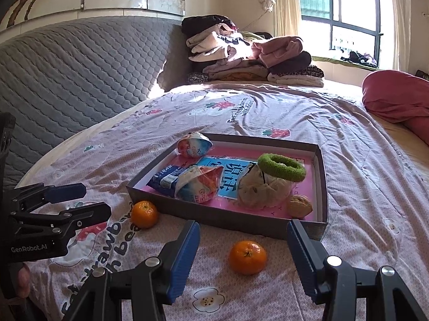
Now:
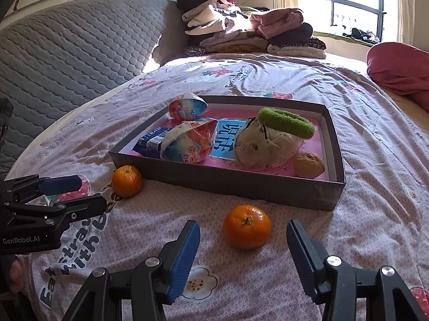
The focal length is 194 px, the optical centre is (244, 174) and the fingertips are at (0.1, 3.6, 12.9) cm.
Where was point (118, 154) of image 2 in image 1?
[135, 190]
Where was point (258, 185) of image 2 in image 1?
[257, 224]
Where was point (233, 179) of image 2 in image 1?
[236, 219]
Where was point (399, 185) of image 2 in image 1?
[379, 219]
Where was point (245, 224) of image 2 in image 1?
[246, 256]
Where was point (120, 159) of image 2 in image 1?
[137, 195]
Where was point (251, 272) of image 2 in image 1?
[250, 292]
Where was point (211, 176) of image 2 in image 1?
[218, 216]
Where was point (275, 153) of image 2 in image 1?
[271, 194]
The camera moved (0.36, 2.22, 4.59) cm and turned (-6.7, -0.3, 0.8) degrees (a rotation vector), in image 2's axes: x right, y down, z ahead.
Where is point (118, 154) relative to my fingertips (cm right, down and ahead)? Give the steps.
Match in image 1: (135, 190)
Lens distortion: too large to triangulate
Estimated depth ≈ 22.1 cm
Right of the camera ≈ -17.1 cm
Down from the camera ≈ -2.7 cm
Offset = (right, down, depth) − fingertips = (-17.1, -2.7, 22.1) − (0.1, 3.6, 12.9) = (-17.2, -6.3, 9.2) cm
Between the fingers? no
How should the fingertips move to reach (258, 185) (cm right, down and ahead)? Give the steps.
Match in image 1: (257, 224)
Lens distortion: too large to triangulate
Estimated depth ≈ 18.8 cm
Right of the camera = (x − centre x) × depth ÷ focal length = (258 − 244) × 18.8 ÷ 194 = 1.4 cm
Down from the camera = (y − centre y) × depth ÷ focal length = (185 − 174) × 18.8 ÷ 194 = 1.1 cm
Offset = (right, down, depth) − fingertips = (1.4, 1.1, 18.8) − (0.1, 3.6, 12.9) = (1.3, -2.5, 5.9) cm
Between the fingers? no
